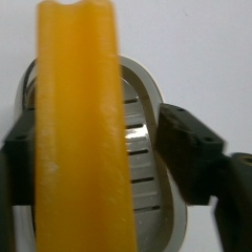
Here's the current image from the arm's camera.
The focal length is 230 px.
Find the distance between the spot at pixel (185, 175) and the camera.
0.089 m

What's the depth to the orange handle at (79, 137)?
0.086 m

what is the distance from camera to the oval metal plate at (140, 157) minus the distance to the spot at pixel (117, 147)
0.061 m

Could you estimate how far the spot at pixel (10, 111) is from the camera?
0.162 m

